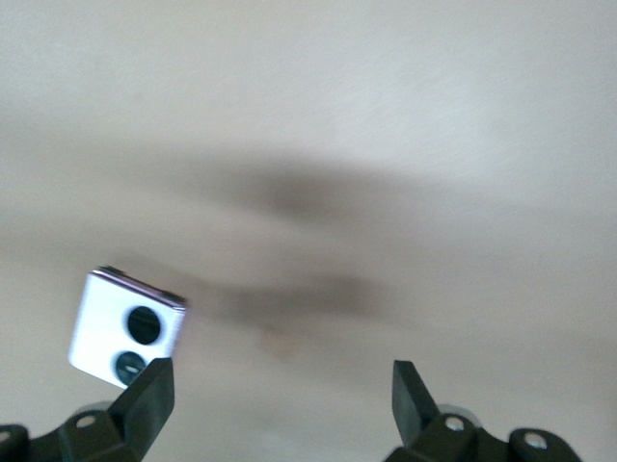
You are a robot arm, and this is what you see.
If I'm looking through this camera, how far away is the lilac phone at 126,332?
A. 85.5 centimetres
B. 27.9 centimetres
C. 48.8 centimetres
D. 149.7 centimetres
B. 27.9 centimetres

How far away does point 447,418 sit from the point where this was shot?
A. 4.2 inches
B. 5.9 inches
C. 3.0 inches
A. 4.2 inches

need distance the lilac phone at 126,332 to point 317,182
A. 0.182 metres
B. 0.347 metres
A. 0.182 metres

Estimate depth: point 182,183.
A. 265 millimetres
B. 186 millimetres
A. 265 millimetres

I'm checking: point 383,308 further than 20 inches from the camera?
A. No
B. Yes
A. No

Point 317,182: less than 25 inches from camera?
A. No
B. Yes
B. Yes

